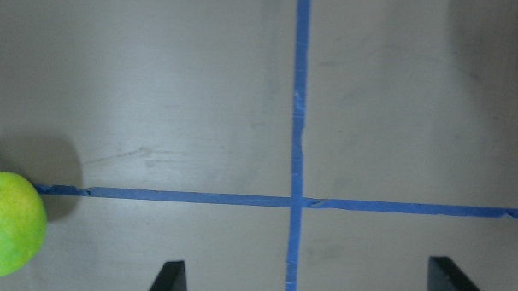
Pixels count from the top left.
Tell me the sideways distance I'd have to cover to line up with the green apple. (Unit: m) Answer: It comes to 0.202 m to the left.
